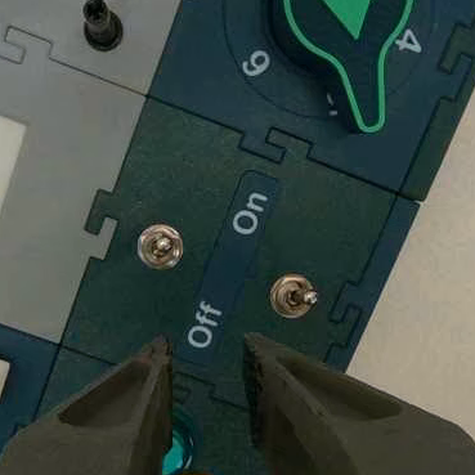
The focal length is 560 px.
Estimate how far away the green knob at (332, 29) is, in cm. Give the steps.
Real size ≈ 4.0 cm
Edge pixels: (272, 15), (392, 44)
Size in pixels = sqrt((392 - 272)^2 + (44 - 15)^2) = 123 px
Depth = focal length * real size / size in pixels = 560 * 4.0 / 123 = 18.2 cm
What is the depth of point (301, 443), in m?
0.096
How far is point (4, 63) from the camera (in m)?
0.193
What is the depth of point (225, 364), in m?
0.215
